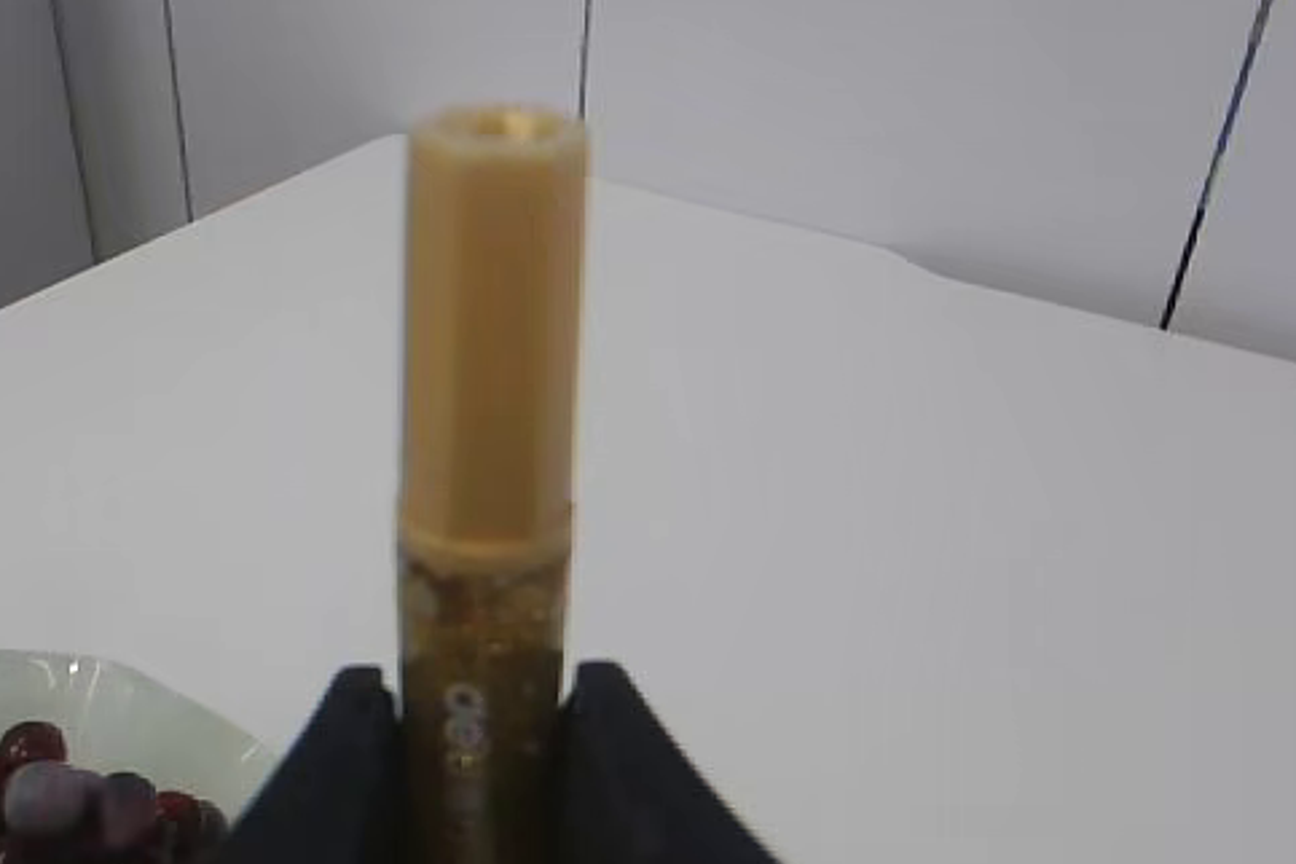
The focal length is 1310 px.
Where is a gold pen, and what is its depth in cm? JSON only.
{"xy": [497, 170], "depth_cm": 8.6}
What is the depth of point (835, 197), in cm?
85.6
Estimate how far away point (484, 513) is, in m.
0.096
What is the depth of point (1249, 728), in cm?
48.6
